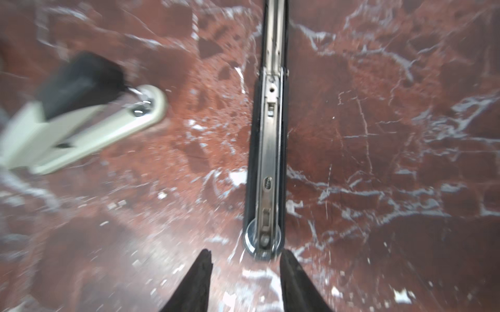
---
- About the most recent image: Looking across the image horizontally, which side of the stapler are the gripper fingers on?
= right
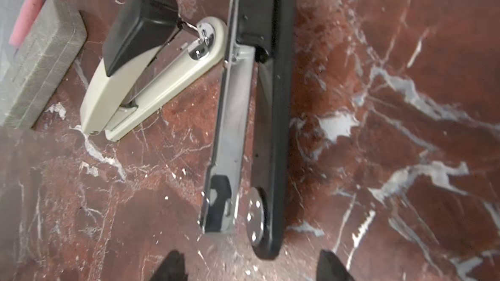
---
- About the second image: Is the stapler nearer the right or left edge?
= left
